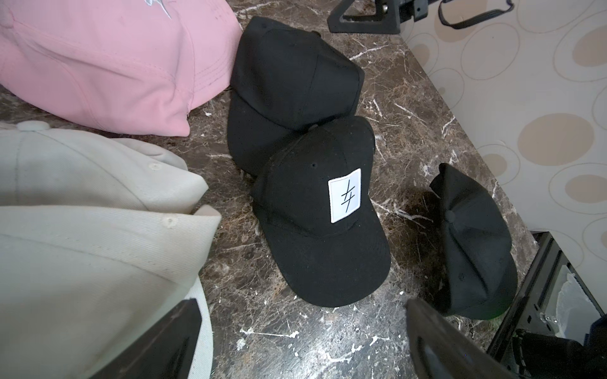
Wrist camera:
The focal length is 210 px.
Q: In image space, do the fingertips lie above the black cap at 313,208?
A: Nope.
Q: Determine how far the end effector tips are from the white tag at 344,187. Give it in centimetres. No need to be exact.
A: My estimate: 16 centimetres.
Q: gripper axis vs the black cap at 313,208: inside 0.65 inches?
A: nope
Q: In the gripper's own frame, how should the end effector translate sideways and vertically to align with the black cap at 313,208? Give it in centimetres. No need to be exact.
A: Go 1 centimetre right and 3 centimetres down.
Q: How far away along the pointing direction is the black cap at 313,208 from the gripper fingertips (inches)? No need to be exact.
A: About 5 inches.
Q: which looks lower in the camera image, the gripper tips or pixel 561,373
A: Pixel 561,373 is lower in the camera image.
